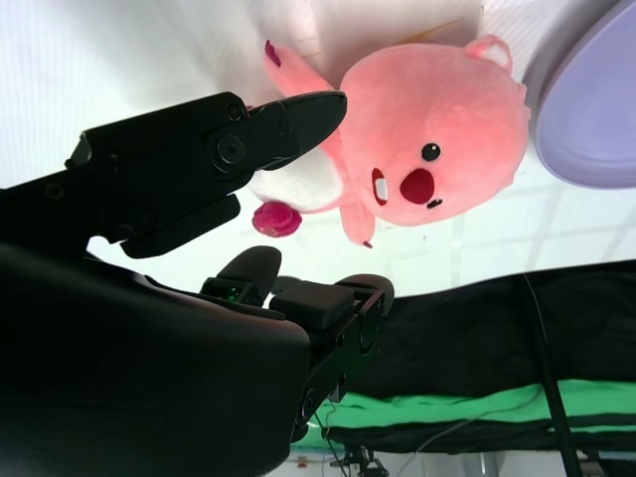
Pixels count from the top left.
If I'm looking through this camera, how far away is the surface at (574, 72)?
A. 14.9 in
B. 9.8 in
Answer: B
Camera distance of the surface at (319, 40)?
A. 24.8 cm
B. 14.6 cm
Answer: A
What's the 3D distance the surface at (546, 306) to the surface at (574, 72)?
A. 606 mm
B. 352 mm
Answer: A
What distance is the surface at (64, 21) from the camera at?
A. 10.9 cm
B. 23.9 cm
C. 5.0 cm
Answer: B
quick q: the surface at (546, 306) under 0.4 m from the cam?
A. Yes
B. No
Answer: B
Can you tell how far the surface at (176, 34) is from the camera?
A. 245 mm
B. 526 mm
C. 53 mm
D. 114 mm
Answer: A
